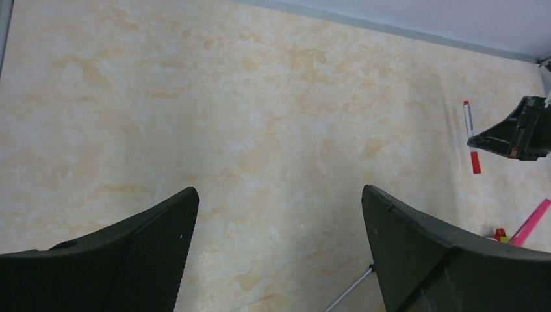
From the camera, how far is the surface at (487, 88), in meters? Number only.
0.651
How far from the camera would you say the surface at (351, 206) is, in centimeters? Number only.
48.0
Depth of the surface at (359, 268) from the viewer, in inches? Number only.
18.2
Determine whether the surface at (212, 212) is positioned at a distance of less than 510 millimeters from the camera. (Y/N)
Y.
